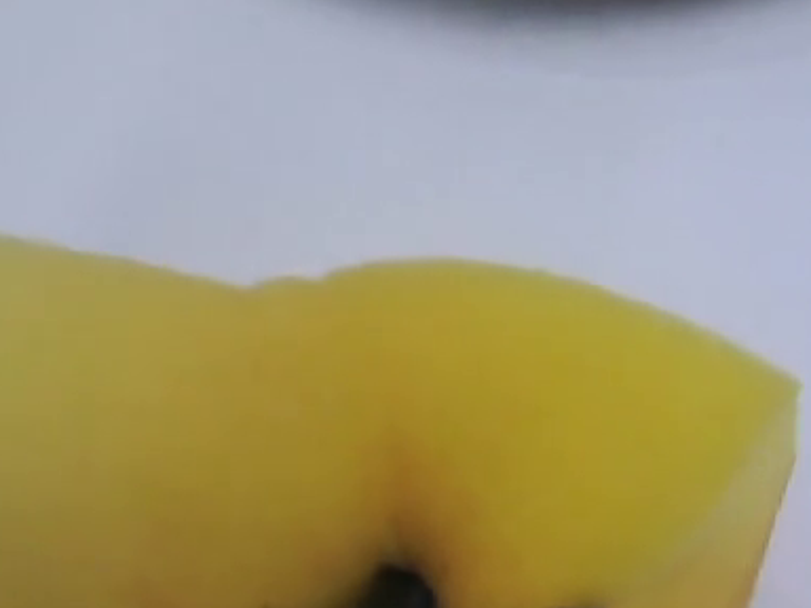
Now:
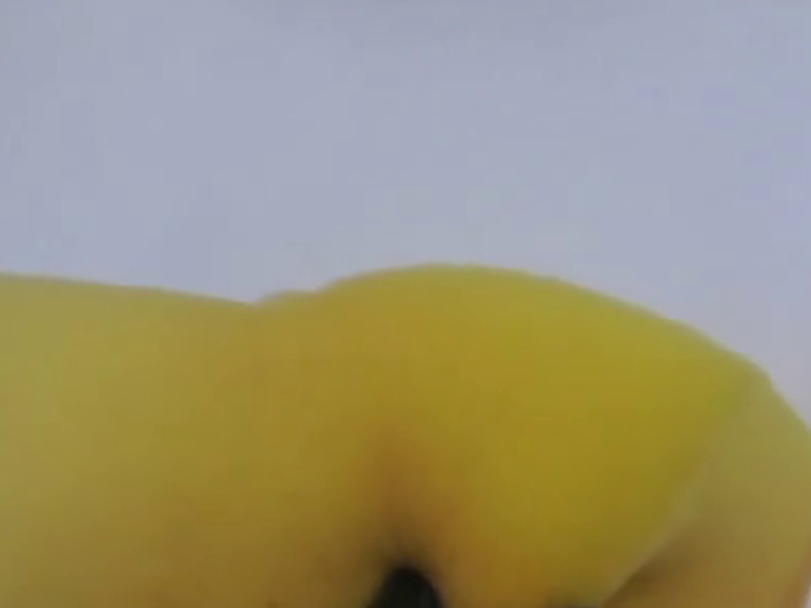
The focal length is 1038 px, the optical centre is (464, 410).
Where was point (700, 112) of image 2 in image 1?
[660, 249]
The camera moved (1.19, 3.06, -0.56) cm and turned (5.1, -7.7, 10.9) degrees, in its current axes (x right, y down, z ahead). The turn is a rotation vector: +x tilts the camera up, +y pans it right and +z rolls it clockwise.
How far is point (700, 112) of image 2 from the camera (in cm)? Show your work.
Match in image 1: (660, 249)
Lens distortion: small
Without the rotation = (660, 249) rotated by (-5.1, 7.7, -10.9) degrees = (779, 290)
Disparity in y = 290 - 112 = 178 px
Pixels from centre = 290 - 410 = -120 px
Depth = (focal length * move down - pixels from centre * move ahead) / disparity = (1038 * 3.06 - (-120) * (-0.56)) / 178 = (3176.28 - 67.2) / 178 = 3109.08 / 178 = 17.5 cm
